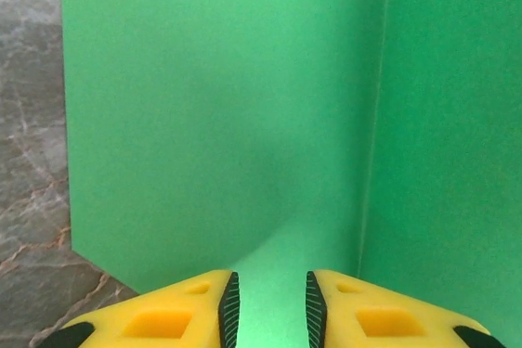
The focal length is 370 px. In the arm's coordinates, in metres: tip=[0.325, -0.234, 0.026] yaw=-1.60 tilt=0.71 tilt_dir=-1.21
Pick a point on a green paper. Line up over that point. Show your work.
Green paper: at (228, 53)
Spot straight below the gripper: (246, 267)
Offset right in the picture ≈ -0.003 m
Offset up in the picture ≈ 0.059 m
Picture right, in the arm's axes = (cos(yaw), sin(yaw)) = (cos(-1.60), sin(-1.60)) = (-0.029, -1.000)
Picture up, in the arm's axes = (-sin(yaw), cos(yaw)) = (1.000, -0.029)
Move = offset right × picture right + offset up × picture up = -0.003 × (-0.029, -1.000) + 0.059 × (1.000, -0.029) = (0.059, 0.001) m
Goal = tip + move = (0.325, -0.234) + (0.059, 0.001) = (0.384, -0.233) m
Distance to move = √(0.059² + 0.001²) = 0.059 m
Already lined up (within 0.02 m)? 0.059 ≥ 0.02, so no
